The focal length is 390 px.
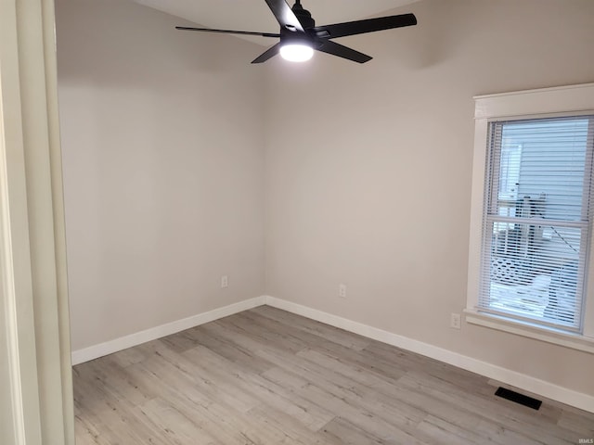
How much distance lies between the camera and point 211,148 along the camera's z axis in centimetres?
395

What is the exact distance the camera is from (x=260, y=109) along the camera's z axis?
173 inches

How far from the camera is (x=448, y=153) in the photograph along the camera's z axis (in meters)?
3.10

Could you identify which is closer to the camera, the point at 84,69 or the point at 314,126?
the point at 84,69

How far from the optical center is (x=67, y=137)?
9.80 feet

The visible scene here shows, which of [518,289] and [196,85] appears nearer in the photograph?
[518,289]

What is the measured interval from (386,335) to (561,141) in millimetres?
2105

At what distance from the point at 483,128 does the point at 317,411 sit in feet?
7.66

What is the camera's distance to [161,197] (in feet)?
11.8

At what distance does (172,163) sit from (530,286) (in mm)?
3139

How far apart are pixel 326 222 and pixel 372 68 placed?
152 cm

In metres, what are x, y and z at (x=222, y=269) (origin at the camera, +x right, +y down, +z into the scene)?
(-0.80, 0.50, 4.19)

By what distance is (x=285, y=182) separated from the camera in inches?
171

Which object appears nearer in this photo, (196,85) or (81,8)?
(81,8)

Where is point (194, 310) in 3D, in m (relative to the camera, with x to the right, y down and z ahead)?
(-1.05, 0.89, 3.97)

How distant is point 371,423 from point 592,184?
6.86 ft

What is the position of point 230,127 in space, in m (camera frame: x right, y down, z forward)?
(-0.70, -1.01, 4.12)

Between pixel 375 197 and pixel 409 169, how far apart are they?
0.41m

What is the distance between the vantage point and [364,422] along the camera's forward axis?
2479 millimetres

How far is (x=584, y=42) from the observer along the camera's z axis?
2.47 meters

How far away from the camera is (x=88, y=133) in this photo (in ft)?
10.1
